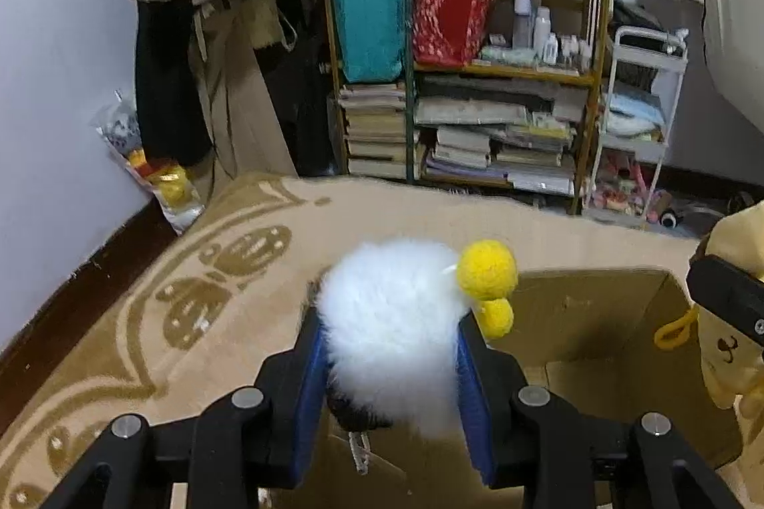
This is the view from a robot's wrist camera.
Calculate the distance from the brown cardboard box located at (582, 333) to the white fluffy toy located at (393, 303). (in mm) 236 millimeters.
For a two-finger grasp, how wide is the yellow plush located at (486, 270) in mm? 14 millimeters.
